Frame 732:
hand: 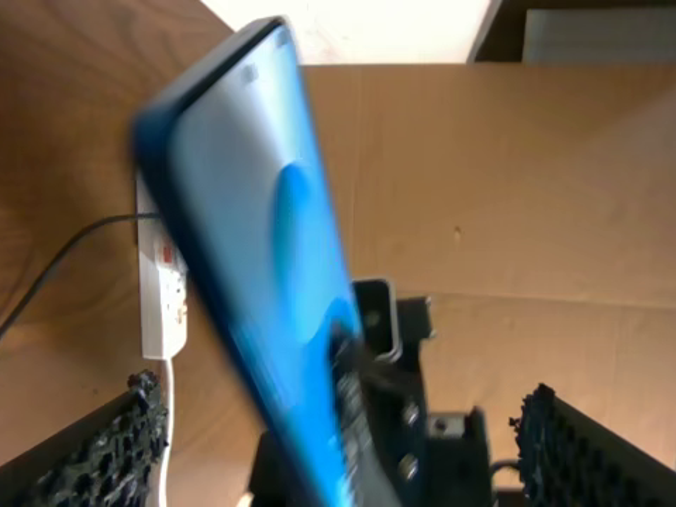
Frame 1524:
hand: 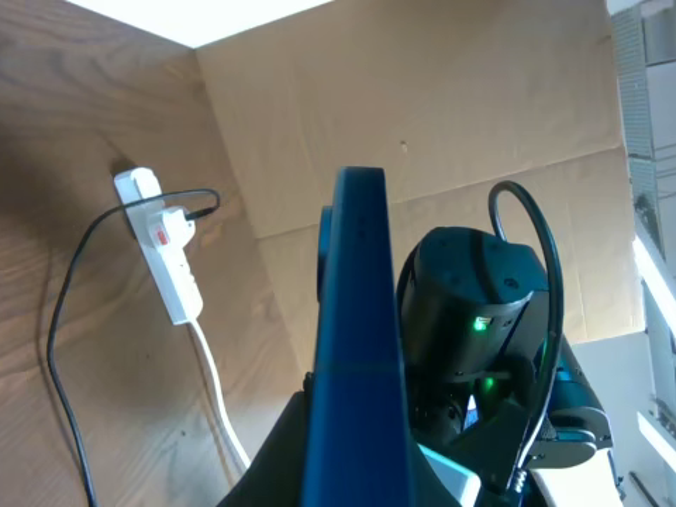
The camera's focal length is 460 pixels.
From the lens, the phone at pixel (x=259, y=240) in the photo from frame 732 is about 0.090 metres away.
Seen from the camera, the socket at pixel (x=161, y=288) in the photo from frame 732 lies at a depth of 0.468 metres.
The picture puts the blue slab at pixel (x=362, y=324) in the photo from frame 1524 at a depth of 0.084 metres.
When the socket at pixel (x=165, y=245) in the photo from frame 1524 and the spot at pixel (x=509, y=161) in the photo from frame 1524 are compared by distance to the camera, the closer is the socket at pixel (x=165, y=245) in the photo from frame 1524.
